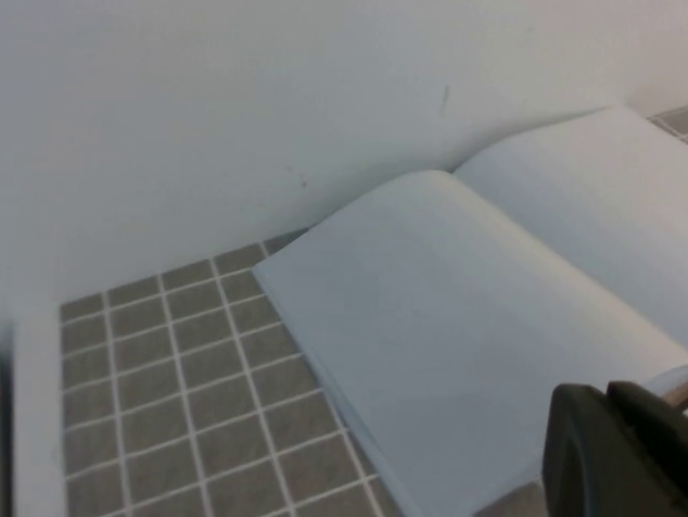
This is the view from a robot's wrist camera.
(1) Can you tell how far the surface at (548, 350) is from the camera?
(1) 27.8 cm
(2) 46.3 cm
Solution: 2
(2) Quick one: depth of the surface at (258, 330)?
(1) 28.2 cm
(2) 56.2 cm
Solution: 2
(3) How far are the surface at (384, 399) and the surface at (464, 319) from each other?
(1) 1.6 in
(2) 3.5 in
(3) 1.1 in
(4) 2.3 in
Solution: 2
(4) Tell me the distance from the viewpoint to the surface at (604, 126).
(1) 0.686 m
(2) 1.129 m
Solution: 1
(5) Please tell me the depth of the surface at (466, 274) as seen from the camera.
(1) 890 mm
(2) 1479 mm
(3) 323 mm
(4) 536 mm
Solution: 4
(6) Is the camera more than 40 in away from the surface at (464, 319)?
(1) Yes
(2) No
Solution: 2
